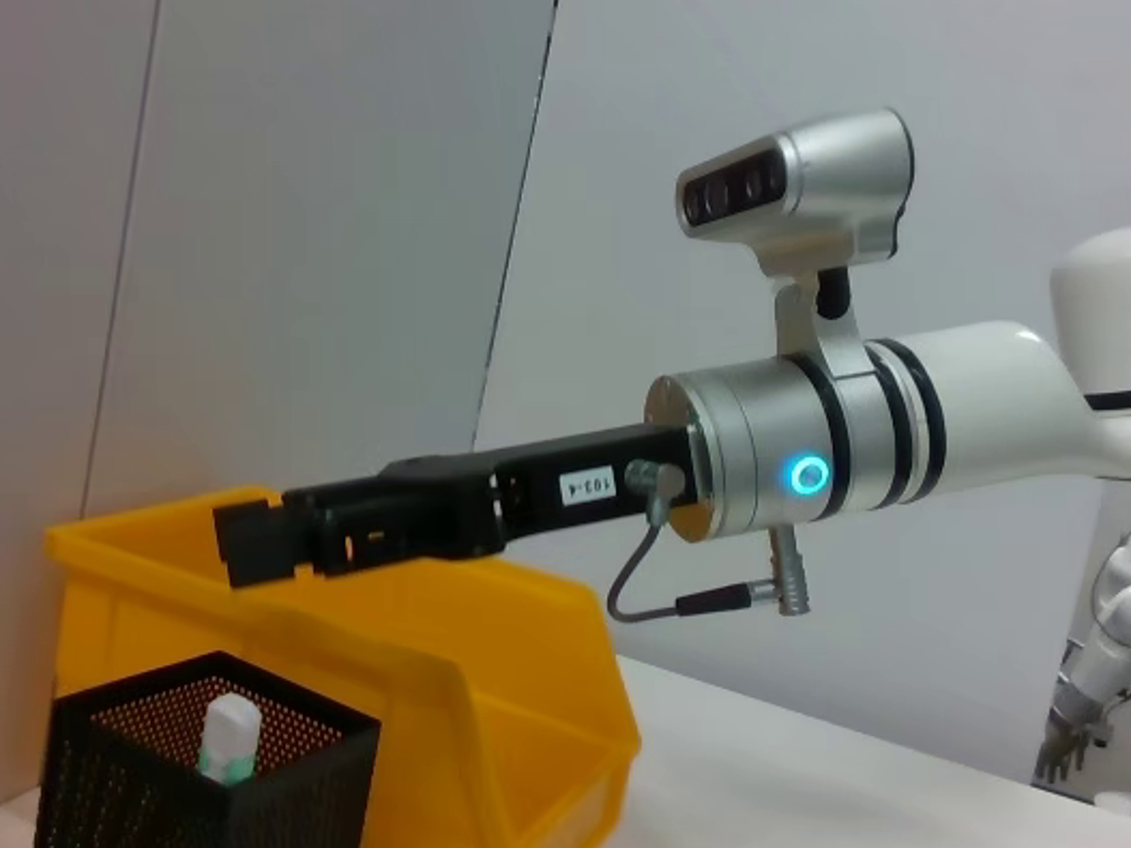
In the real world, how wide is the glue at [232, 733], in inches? Approximately 0.6 in.
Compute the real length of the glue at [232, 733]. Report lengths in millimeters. Approximately 26 mm.
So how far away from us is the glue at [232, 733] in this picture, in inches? Approximately 14.2 in.
